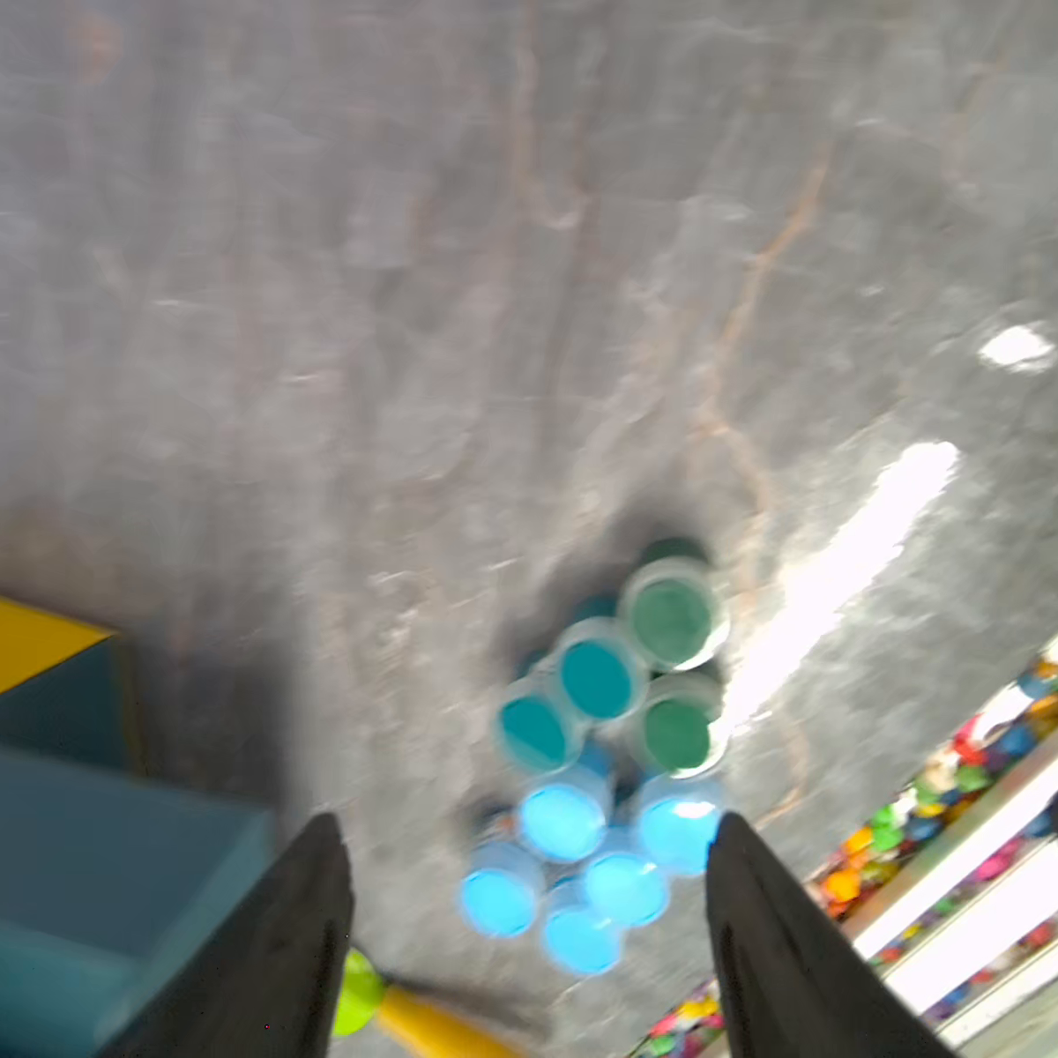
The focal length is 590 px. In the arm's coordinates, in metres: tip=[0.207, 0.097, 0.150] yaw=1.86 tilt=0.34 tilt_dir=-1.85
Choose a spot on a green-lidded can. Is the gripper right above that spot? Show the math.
Green-lidded can: pixel (672, 611)
Spot straight below the gripper: (629, 553)
Offset right in the image ≈ 0.017 m
Offset up in the image ≈ -0.005 m
Image right, in the arm's axes = (cos(yaw), sin(yaw)) = (cos(1.86), sin(1.86)) = (-0.285, 0.958)
Image up, in the arm's axes = (-sin(yaw), cos(yaw)) = (-0.958, -0.285)
Move = offset right × image right + offset up × image up = 0.017 × (-0.285, 0.958) + (-0.005) × (-0.958, -0.285) = (0.000, 0.018) m
New position = tip + move = (0.207, 0.097) + (0.000, 0.018) = (0.207, 0.115) m
Distance to move = √(0.000² + 0.018²) = 0.018 m
Lined up (within 0.02 m)? 0.018 < 0.02, so yes
